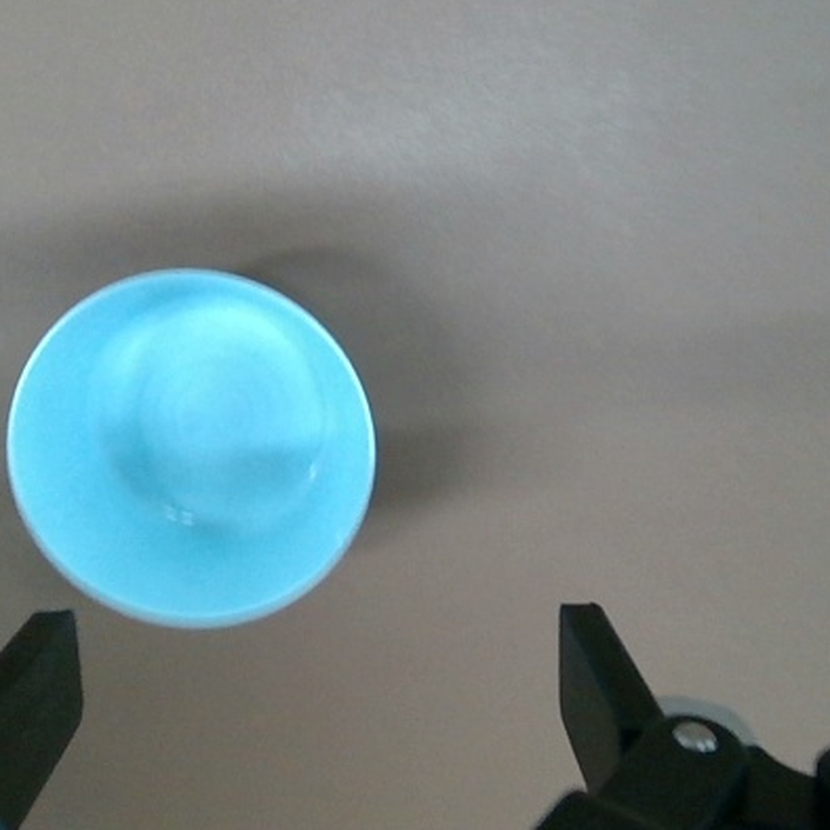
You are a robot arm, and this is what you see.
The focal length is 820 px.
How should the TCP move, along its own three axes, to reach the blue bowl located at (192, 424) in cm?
left by 5.6; up by 0.6; forward by 14.7
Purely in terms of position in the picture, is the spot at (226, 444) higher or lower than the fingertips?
higher
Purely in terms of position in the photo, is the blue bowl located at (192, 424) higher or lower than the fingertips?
higher
